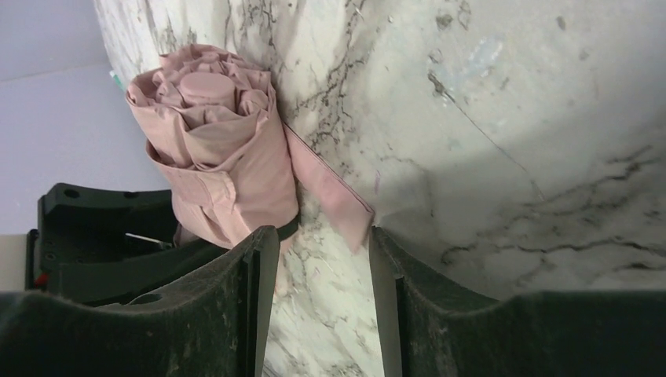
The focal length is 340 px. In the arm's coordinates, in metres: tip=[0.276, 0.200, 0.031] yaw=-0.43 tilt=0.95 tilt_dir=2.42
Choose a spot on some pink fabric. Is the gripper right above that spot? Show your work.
Pink fabric: at (221, 145)
Going straight down, the gripper lands at: (356, 216)
Offset right in the picture ≈ -0.047 m
Offset up in the picture ≈ 0.031 m
Picture right, in the arm's axes = (cos(yaw), sin(yaw)) = (cos(-0.43), sin(-0.43)) = (0.909, -0.417)
Picture up, in the arm's axes = (-sin(yaw), cos(yaw)) = (0.417, 0.909)
Move = offset right × picture right + offset up × picture up = -0.047 × (0.909, -0.417) + 0.031 × (0.417, 0.909) = (-0.030, 0.048) m
Target = tip + move = (0.276, 0.200) + (-0.030, 0.048) = (0.246, 0.248) m
Length of the move = √((-0.030)² + 0.048²) = 0.057 m
Lined up (within 0.02 m)? 0.057 ≥ 0.02, so no
